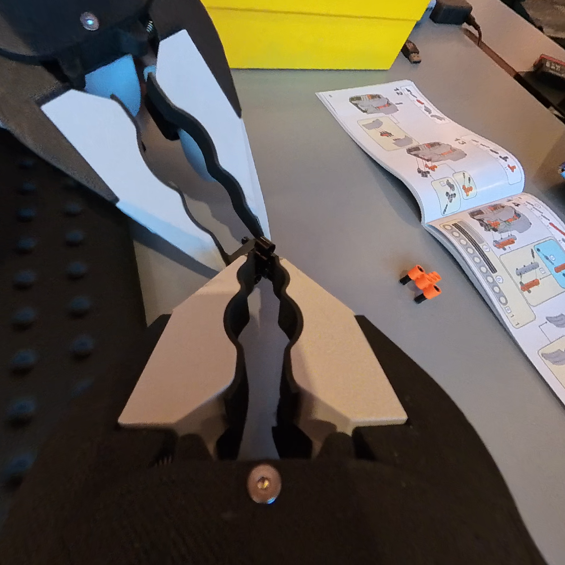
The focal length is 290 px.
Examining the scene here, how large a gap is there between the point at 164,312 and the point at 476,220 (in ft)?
0.815

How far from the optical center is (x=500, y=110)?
0.357 m

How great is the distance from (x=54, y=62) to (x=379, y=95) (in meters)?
0.311

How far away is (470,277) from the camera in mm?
222

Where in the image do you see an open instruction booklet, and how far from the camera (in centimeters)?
(483, 206), 26.0 centimeters

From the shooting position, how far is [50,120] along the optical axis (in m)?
0.105

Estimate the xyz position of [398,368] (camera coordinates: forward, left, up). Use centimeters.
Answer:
(7.8, -3.0, -2.3)

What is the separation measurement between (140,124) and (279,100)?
134mm

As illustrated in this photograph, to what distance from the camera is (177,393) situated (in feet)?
0.225

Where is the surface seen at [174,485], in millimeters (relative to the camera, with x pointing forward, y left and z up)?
(49, 19, -35)

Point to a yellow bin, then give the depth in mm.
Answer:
[315, 12], 272 mm

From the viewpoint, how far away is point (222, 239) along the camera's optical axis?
199 millimetres

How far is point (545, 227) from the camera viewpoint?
0.255 meters

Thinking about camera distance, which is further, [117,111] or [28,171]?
[28,171]

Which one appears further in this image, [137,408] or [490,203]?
[490,203]

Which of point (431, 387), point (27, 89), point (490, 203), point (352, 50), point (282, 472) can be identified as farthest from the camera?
point (352, 50)

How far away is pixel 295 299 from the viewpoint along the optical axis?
10.2cm

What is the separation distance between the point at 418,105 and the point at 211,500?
1.291 ft

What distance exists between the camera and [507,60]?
430 millimetres
